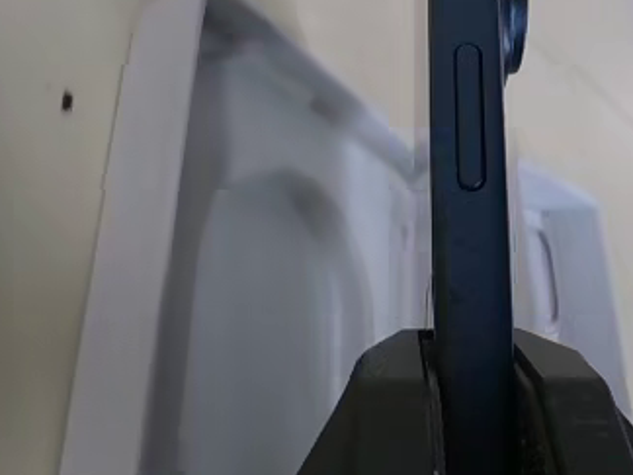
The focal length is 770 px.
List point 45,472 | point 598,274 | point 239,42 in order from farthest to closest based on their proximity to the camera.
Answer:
point 598,274, point 239,42, point 45,472

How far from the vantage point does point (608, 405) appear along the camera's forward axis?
0.072 m

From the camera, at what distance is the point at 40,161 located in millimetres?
138

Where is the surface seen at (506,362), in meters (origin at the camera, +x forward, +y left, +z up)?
(0.077, -0.020, -0.013)

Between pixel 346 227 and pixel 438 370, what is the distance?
127 mm

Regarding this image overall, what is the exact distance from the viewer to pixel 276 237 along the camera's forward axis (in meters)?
0.180

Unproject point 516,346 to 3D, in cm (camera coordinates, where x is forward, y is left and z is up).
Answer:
(8.5, -2.3, -1.2)

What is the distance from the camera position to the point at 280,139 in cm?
18.8

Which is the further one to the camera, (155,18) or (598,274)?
(598,274)

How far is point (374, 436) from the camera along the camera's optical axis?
0.222ft

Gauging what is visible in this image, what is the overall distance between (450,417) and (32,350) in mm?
79

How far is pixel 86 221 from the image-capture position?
0.143 meters

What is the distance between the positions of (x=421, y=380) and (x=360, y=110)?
0.134 meters

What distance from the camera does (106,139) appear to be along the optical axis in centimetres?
15.1

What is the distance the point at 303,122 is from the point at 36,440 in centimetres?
10.3

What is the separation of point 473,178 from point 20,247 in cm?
8.1

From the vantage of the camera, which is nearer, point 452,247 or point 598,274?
point 452,247

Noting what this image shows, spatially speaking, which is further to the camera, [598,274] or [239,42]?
[598,274]

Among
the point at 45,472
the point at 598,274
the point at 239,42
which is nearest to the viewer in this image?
the point at 45,472

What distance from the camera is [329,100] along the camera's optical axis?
0.199 metres

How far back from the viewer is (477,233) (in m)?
0.082

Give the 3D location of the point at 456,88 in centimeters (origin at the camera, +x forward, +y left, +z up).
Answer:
(8.7, -1.6, 1.7)
